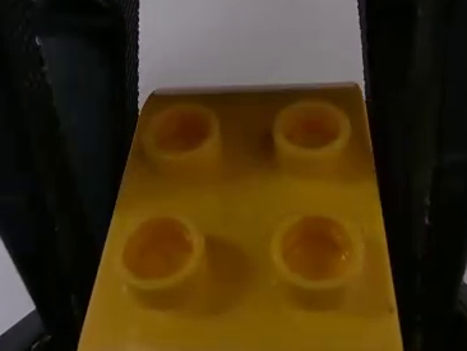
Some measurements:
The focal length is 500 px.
How far the fingers are from the yellow block at x=244, y=301? In inches, please. -> 1.7 in
